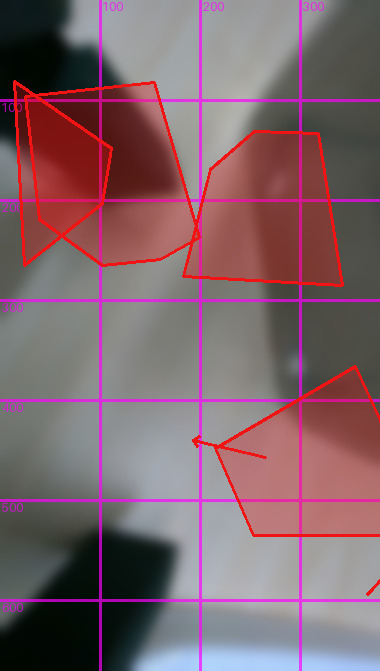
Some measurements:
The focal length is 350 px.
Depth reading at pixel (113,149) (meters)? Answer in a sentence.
It's about 0.064 m away.
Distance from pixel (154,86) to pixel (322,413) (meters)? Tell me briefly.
0.125 m or so.
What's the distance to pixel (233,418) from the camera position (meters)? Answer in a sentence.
Pixel (233,418) sits about 0.117 m away.
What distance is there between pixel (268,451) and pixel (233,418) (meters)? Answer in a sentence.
That's roughly 0.020 m.
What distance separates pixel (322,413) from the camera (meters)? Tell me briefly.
Approximately 0.129 m.
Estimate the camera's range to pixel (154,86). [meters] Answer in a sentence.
It's 0.105 m away.
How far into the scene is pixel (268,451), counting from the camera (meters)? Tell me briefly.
About 0.124 m from the camera.
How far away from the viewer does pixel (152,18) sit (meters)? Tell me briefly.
0.105 m or so.
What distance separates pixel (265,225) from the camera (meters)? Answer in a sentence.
That's 0.121 m.
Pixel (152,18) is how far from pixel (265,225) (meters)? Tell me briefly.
0.072 m
